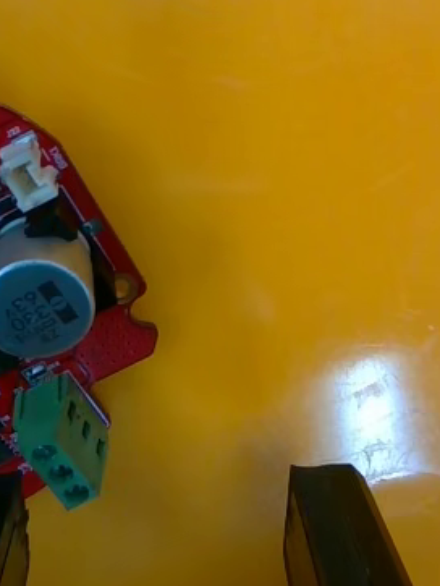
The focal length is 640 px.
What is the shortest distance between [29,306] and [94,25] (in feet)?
0.146

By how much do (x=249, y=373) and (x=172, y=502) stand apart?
3.2 cm

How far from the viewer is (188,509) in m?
0.133

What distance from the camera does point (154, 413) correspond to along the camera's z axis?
12.3cm

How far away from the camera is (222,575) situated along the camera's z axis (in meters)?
0.142

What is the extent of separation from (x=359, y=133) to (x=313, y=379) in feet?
0.154

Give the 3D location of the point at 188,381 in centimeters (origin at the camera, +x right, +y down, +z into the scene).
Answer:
(-0.6, 1.6, 12.2)

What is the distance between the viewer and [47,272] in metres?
0.081

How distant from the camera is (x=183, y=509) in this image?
13.3cm

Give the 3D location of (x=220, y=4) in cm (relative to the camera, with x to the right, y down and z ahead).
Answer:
(0.0, -4.5, 9.4)

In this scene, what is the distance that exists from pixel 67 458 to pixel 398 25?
87 mm

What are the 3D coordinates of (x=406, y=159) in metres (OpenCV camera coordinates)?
(0.032, -0.023, 0.110)

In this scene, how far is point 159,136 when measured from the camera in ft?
0.333

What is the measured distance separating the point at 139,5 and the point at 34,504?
0.311ft

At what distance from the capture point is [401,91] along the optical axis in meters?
0.105

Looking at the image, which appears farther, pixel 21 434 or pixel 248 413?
pixel 248 413

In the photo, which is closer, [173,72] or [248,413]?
[173,72]

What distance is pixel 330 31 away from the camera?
0.099m

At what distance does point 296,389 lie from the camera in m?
0.126
